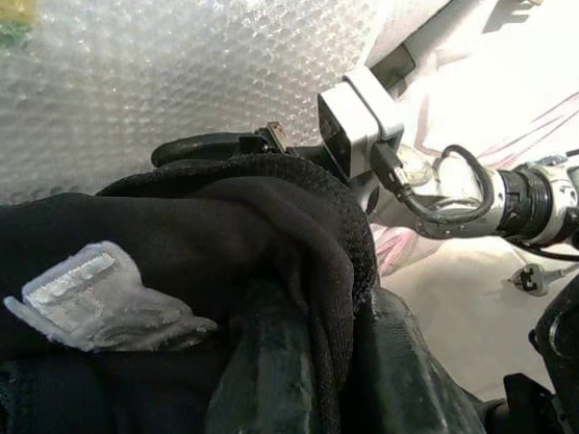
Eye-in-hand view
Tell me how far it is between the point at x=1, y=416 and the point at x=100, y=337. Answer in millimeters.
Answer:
26
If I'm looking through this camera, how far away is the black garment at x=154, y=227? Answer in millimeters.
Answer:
85
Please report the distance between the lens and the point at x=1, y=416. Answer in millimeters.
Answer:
86
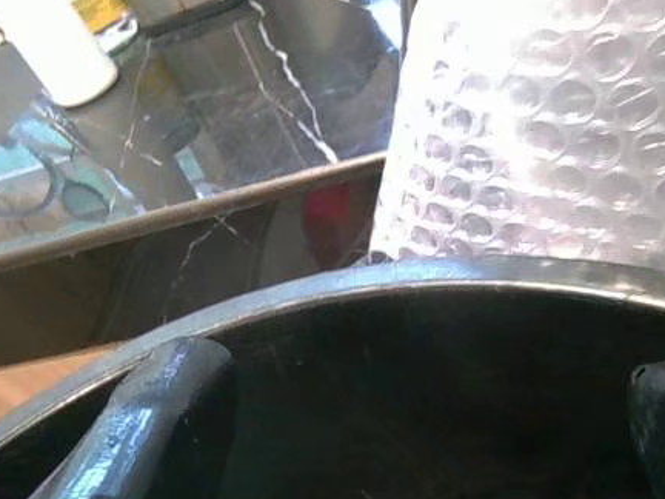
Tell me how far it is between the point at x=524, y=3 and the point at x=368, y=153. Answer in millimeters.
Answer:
216
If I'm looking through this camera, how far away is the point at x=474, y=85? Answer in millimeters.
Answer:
135
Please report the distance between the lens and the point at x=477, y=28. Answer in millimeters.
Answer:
127
